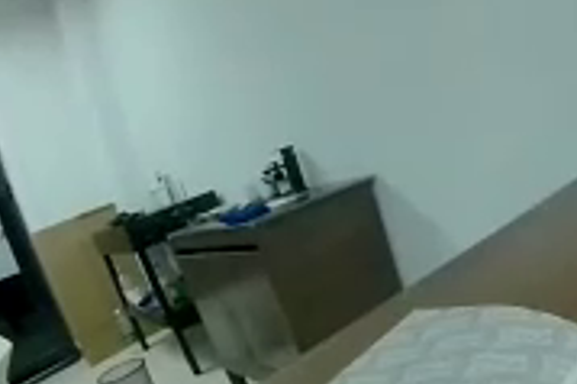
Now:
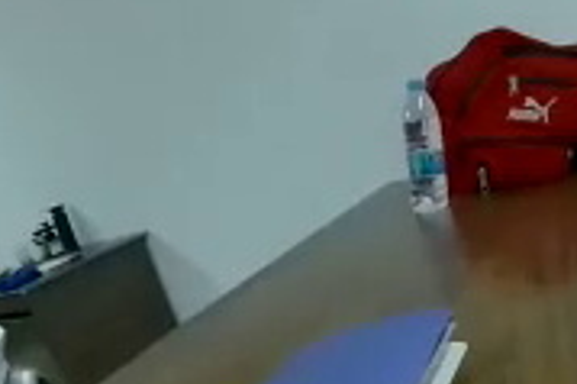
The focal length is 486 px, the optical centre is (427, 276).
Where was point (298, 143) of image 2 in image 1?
[545, 86]
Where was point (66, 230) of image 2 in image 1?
[294, 171]
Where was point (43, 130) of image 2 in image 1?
[275, 74]
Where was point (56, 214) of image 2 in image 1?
[285, 155]
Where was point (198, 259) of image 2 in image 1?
[426, 210]
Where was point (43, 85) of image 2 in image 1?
[275, 30]
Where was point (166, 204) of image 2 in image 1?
[405, 149]
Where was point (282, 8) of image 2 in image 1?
out of view
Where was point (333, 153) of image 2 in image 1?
out of view
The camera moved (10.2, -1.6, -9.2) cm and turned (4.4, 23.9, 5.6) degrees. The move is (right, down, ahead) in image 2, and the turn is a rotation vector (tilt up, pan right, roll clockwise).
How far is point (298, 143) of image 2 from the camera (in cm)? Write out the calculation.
Same point in image 1: (545, 86)
Lens distortion: too large to triangulate
Estimated depth ≈ 121.8 cm
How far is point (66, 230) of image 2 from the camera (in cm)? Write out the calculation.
Same point in image 1: (294, 171)
Lens distortion: too large to triangulate
Estimated depth ≈ 156.1 cm
